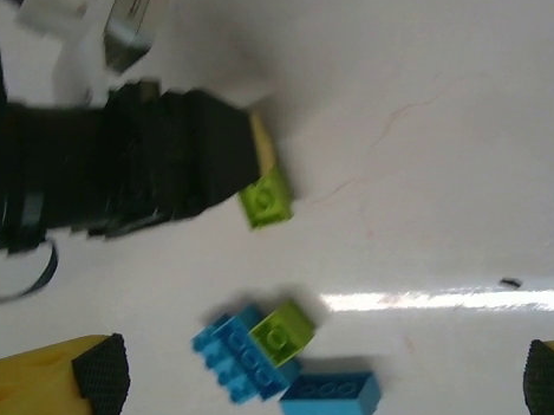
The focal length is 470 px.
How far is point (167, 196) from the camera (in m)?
0.193
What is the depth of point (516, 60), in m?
0.230
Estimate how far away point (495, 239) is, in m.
0.258
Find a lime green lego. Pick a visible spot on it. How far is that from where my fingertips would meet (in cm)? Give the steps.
Where the fingertips would meet: pixel (326, 358), depth ≈ 9.4 cm
Lime green lego: pixel (284, 334), depth ≈ 31.8 cm
Ahead = object depth - fingertip depth = 31.8 - 9.4 = 22.4 cm
Right of the fingertips ≈ -2.6 cm
Down from the fingertips ≈ 6.3 cm
Straight-line distance = √(ahead² + right² + down²) = √(22.4² + (-2.6)² + 6.3²) = 23.4 cm
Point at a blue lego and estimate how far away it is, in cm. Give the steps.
Location: (341, 400)
Opposite edges: (280, 400), (378, 400)
Span in the image = 378 - 280 = 98 px
True span ≈ 6.8 cm
Distance from the camera = focal length · true span / span in the image = 470 · 6.8 / 98 = 32.6 cm
